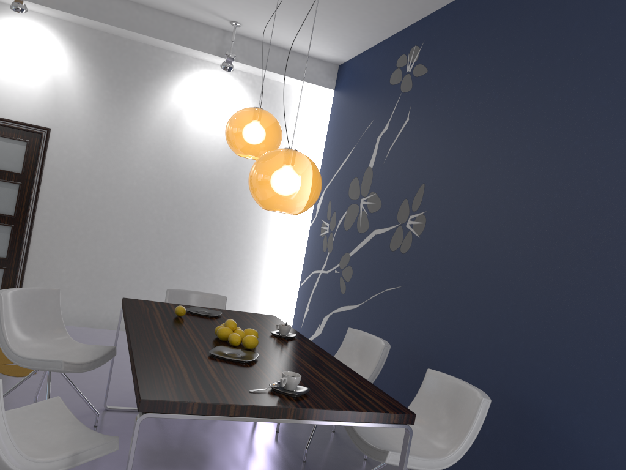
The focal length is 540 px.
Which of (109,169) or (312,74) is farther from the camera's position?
(312,74)

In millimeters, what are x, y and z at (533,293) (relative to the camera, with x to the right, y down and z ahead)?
(1247, 330, 3068)

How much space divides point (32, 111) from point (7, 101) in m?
0.24

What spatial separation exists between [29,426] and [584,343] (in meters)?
2.58

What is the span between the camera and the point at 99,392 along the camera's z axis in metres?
4.07

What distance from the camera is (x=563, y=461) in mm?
2701

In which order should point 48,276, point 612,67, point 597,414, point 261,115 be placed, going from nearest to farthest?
1. point 597,414
2. point 612,67
3. point 261,115
4. point 48,276

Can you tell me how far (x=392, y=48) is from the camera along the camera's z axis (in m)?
5.26

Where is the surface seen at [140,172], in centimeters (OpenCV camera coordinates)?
(-193, -69, 607)

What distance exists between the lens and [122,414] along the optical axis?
374cm

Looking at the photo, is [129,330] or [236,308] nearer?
[129,330]

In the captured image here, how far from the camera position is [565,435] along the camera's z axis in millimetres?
2719

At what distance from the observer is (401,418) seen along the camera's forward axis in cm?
225

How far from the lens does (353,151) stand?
571 centimetres

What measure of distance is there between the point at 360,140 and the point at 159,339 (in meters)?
3.45

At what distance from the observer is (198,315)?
3613 mm

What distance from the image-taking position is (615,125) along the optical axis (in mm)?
2745

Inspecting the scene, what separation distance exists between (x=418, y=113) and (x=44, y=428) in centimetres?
358

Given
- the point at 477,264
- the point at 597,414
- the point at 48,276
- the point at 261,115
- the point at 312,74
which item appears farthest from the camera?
the point at 312,74

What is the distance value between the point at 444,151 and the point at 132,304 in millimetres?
2513

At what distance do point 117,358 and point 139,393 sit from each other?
132 inches

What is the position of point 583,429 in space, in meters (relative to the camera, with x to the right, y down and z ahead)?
(1.31, 0.94, 2.63)

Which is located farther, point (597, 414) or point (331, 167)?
point (331, 167)
